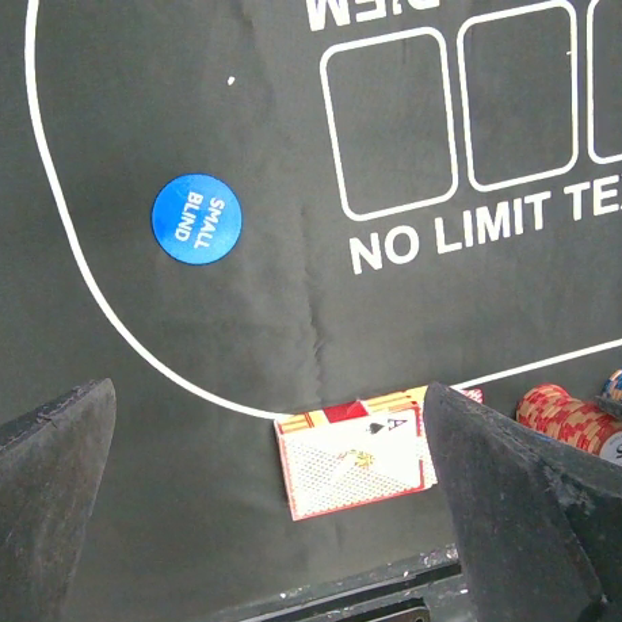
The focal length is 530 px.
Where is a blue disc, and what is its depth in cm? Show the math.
Pixel: (195, 210)
Opposite edges: (164, 187), (229, 251)
Size in the image = √((229 − 164)² + (251 − 187)²) = 91 px
Real size ≈ 4.9 cm
Depth = focal length × real size / size in the image = 530 × 4.9 / 91 = 28.5 cm
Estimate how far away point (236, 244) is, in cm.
30.5
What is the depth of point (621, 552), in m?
0.06
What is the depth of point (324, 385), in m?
0.34
